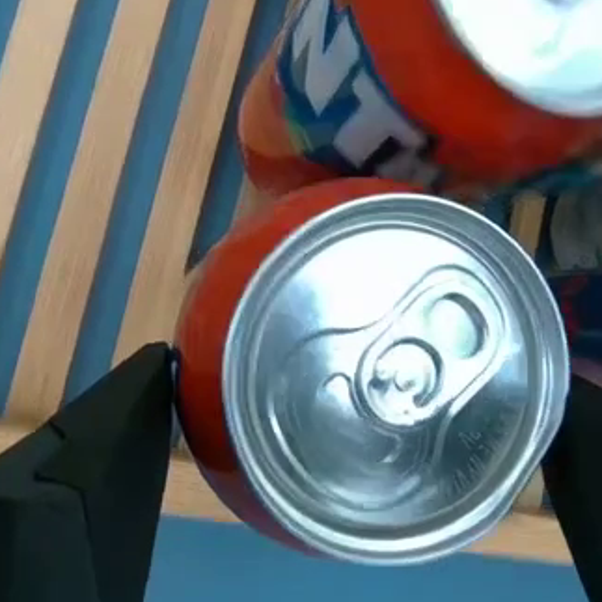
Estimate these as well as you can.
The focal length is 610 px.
How far does the red can seen at (369,369) sit from the gripper fingertips?
Answer:
approx 2.6cm
